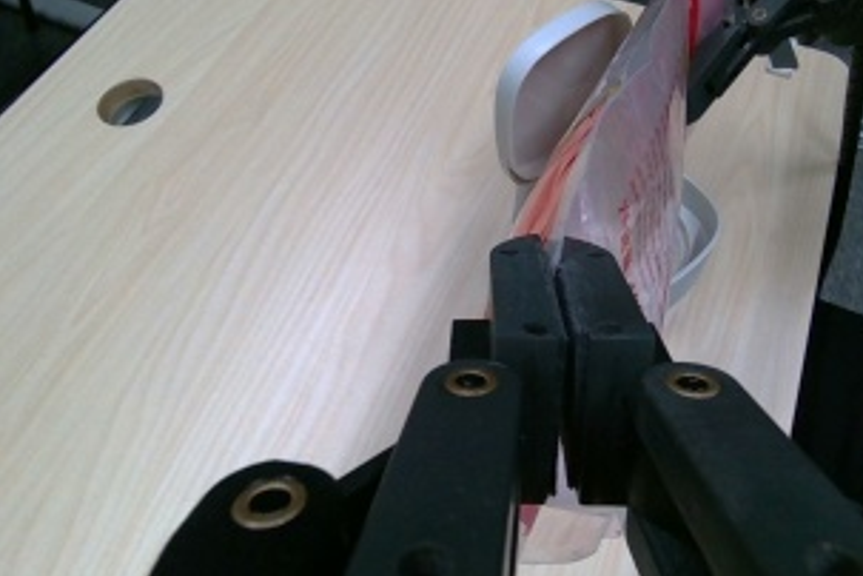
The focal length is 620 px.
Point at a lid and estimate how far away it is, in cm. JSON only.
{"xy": [559, 61], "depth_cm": 25.6}
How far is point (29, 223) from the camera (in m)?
0.42
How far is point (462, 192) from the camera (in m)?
0.43
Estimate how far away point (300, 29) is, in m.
0.51
